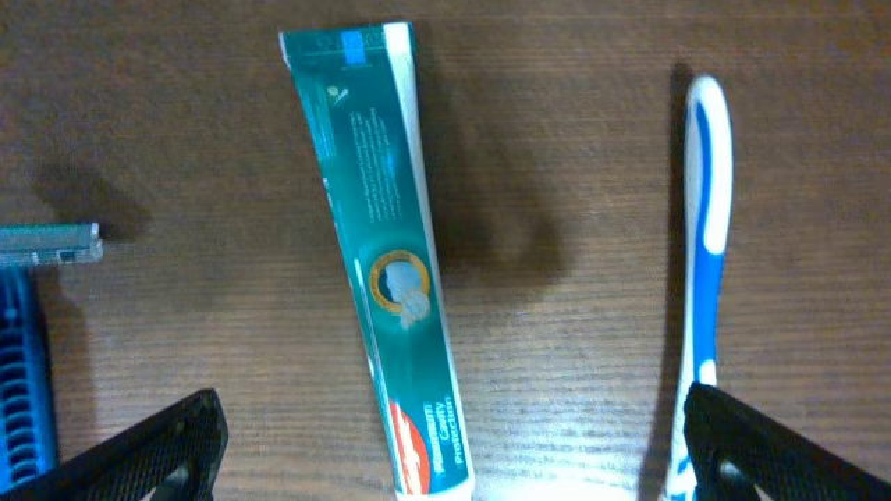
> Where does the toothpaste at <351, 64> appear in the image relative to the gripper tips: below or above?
above
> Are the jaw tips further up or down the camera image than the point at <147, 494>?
up
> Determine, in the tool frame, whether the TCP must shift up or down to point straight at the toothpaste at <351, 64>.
up
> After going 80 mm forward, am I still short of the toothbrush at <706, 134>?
no
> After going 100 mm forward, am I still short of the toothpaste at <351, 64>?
no
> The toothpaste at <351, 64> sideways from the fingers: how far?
left 0.024 m
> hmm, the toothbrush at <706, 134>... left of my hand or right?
right
